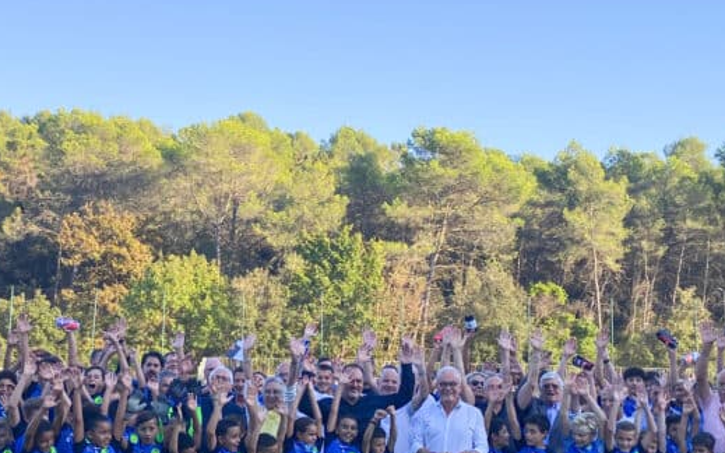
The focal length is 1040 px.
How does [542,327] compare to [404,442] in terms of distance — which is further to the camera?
[542,327]

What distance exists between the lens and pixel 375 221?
5007cm

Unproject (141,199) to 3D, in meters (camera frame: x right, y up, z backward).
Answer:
(-11.07, 1.36, -52.08)

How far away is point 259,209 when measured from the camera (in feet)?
163

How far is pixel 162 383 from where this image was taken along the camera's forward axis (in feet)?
29.7

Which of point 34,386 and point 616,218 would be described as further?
point 616,218

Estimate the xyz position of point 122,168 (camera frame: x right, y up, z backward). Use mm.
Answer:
(-12331, 2972, -53265)

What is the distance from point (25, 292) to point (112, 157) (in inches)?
321

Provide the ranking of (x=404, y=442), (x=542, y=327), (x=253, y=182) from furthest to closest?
(x=253, y=182), (x=542, y=327), (x=404, y=442)

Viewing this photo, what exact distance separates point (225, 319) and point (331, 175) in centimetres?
1260

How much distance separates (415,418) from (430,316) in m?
38.7

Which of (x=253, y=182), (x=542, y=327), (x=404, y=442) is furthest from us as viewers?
(x=253, y=182)

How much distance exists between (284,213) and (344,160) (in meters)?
14.4

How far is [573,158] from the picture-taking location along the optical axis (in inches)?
2029

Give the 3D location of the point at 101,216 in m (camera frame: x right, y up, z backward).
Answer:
(-12.61, 0.50, -50.10)

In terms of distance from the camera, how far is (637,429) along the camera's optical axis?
8.00 metres

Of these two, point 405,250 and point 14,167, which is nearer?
point 405,250

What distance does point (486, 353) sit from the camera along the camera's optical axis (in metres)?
42.6

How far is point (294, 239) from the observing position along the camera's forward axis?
47.4 metres

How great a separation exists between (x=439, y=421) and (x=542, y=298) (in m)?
37.4

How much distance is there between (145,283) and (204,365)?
34681 millimetres

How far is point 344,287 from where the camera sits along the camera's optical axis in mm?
41989

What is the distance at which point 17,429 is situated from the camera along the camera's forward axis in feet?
25.2
